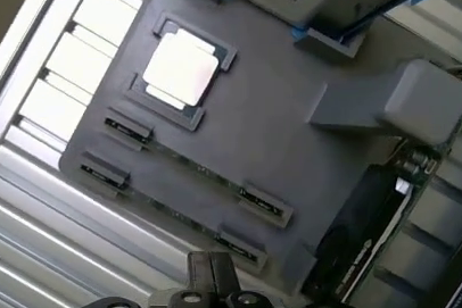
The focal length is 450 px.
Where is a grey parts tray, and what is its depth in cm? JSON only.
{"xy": [233, 166], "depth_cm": 32.0}
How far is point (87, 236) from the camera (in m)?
0.333
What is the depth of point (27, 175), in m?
0.333
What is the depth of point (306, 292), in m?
0.277
